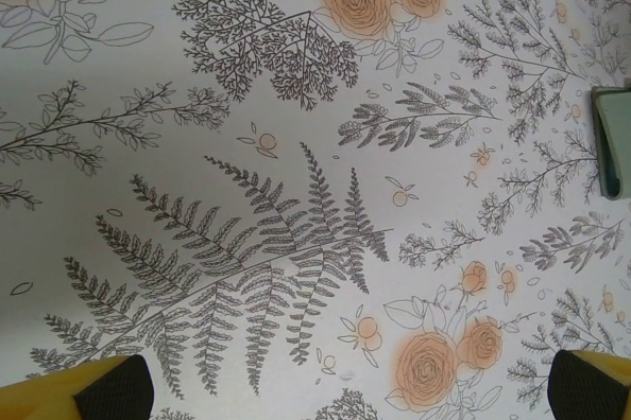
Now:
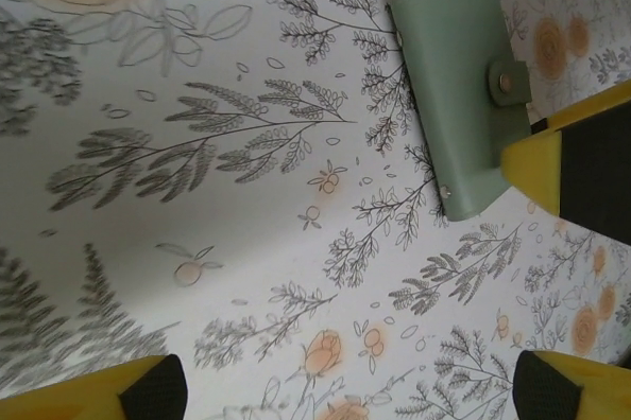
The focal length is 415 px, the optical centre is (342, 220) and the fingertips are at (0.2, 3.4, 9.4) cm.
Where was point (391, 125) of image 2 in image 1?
[525, 125]
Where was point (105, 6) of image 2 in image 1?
[372, 36]
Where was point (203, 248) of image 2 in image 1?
[409, 184]
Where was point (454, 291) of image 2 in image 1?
[567, 259]
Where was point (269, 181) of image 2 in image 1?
[448, 150]
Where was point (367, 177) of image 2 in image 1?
[507, 159]
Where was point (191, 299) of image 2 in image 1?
[400, 216]
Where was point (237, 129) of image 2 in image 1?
[432, 114]
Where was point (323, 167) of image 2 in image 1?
[480, 146]
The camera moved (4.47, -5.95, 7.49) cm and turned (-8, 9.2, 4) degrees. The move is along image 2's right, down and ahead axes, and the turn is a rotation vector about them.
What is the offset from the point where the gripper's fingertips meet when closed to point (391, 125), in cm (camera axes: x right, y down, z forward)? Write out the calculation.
Same point in image 1: (525, 125)
Lens distortion: small
Without the rotation = (525, 125) rotated by (8, -9.2, -4) degrees = (447, 58)
Shift in y = 58 - 125 = -67 px
Pixels from centre = 58 - 220 = -162 px
Depth = (focal length × move down - pixels from centre × move ahead) / shift = (415 × (-5.95) - (-162) × 7.49) / (-67) = (-2469.25 - (-1213.38)) / (-67) = -1255.87 / (-67) = 18.7 cm
Right of the camera = (x - centre x) × depth / focal length = (391 - 342) × 18.7 / 415 = 2.2 cm
Down from the camera = (y - centre y) × depth / focal length = (125 - 220) × 18.7 / 415 = -4.3 cm
Offset = (right, down, depth) - fingertips = (2.2, -4.3, 18.7) - (0.2, 3.4, 9.4) = (2.0, -7.7, 9.3) cm
Would the fingertips close on that exact spot? no
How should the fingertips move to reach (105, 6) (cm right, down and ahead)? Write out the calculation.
Same point in image 1: (372, 36)
Lens distortion: small
Without the rotation = (372, 36) rotated by (8, -9.2, -4) degrees = (289, -39)
Shift in x = 289 - 105 = 184 px
Pixels from centre = 289 - 342 = -53 px
Depth = (focal length × move right - pixels from centre × move ahead) / shift = (415 × 4.47 - (-53) × 7.49) / 184 = (1855.05 - (-396.97)) / 184 = 2252.02 / 184 = 12.2 cm
Right of the camera = (x - centre x) × depth / focal length = (105 - 342) × 12.2 / 415 = -7.0 cm
Down from the camera = (y - centre y) × depth / focal length = (6 - 220) × 12.2 / 415 = -6.3 cm
Offset = (right, down, depth) - fingertips = (-7.0, -6.3, 12.2) - (0.2, 3.4, 9.4) = (-7.2, -9.7, 2.8) cm
Would the fingertips close on that exact spot? no
